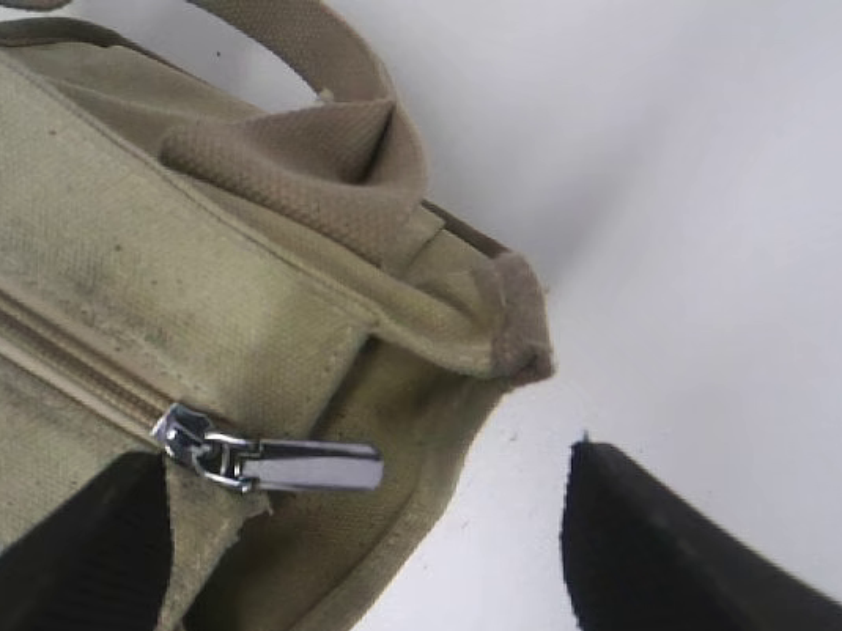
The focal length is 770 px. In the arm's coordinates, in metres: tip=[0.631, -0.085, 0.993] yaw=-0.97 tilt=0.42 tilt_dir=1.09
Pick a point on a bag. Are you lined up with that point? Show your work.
Bag: at (107, 243)
Where the gripper would land: (456, 386)
Error right in the image ~ -0.054 m
Error up in the image ~ 0.045 m
Image right, in the arm's axes = (cos(yaw), sin(yaw)) = (cos(-0.97), sin(-0.97)) = (0.565, -0.825)
Image up, in the arm's axes = (-sin(yaw), cos(yaw)) = (0.825, 0.565)
Move = error right * image right + error up * image up = -0.054 * (0.565, -0.825) + 0.045 * (0.825, 0.565) = (0.007, 0.070) m
Target = tip + move = (0.631, -0.085) + (0.007, 0.070) = (0.638, -0.015) m
Length of the move = sqrt(0.007**2 + 0.070**2) = 0.070 m
Lined up (within 0.02 m)? 0.070 >= 0.02, so no
